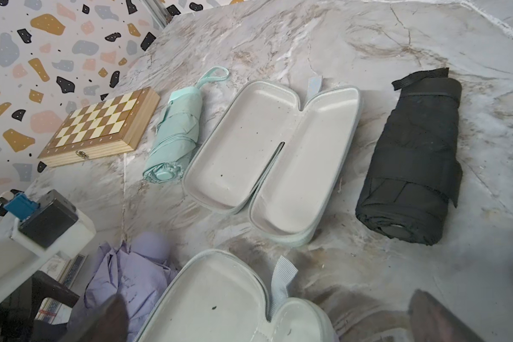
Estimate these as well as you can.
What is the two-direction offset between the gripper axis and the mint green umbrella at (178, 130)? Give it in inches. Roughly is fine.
Aligning the claw with the mint green umbrella at (178, 130) in the gripper frame takes 5 inches left and 3 inches down.
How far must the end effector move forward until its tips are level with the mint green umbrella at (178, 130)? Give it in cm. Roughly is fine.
30 centimeters forward.
